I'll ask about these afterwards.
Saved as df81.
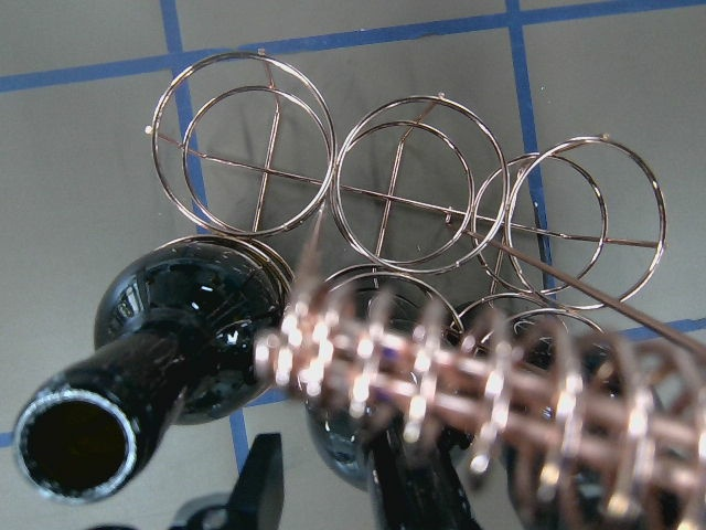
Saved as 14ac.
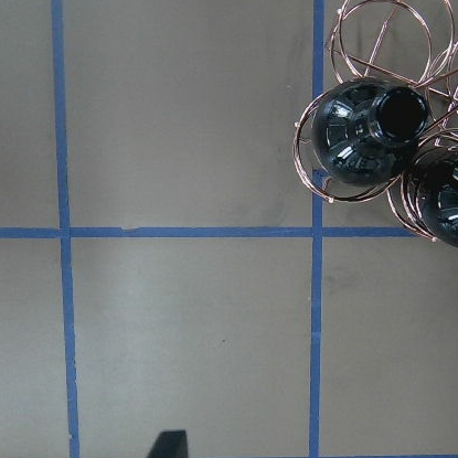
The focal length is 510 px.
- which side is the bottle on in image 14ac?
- Right
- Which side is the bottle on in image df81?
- Left
